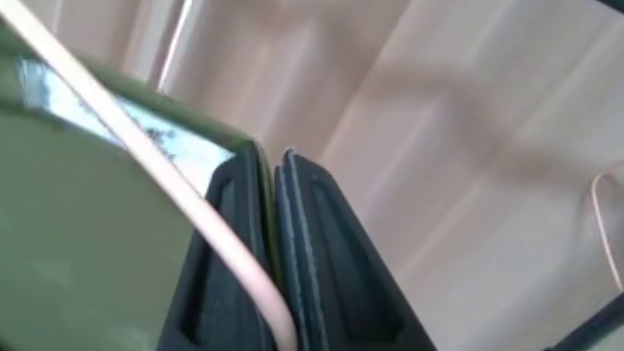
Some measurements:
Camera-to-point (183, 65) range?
About 80.0 cm from the camera.
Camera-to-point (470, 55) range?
About 68.2 cm from the camera.
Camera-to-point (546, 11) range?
About 63.7 cm from the camera.
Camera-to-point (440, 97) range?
About 71.9 cm from the camera.
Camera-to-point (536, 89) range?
About 67.8 cm from the camera.
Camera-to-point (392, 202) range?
About 81.6 cm from the camera.
